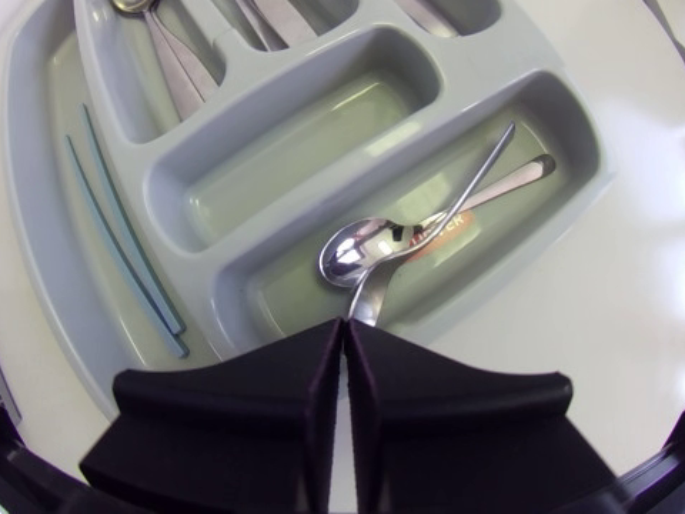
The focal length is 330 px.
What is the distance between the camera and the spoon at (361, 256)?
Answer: The spoon at (361, 256) sits about 0.137 metres away.
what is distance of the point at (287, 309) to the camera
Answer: Its depth is about 0.147 metres.
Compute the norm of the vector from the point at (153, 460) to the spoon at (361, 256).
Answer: roughly 0.111 metres
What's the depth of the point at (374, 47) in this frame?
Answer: Estimated at 0.119 metres.
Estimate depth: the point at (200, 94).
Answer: About 0.153 metres.
